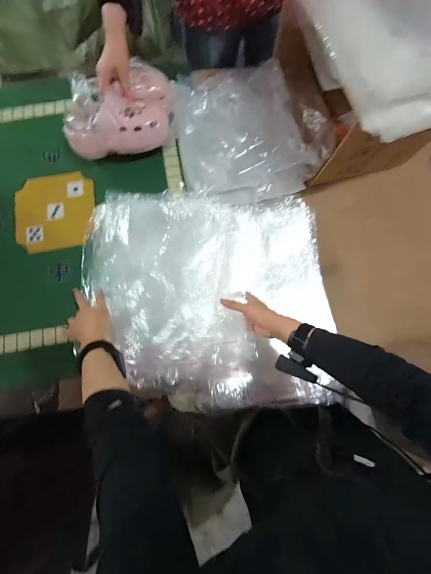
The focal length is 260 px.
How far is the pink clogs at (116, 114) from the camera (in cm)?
65.3
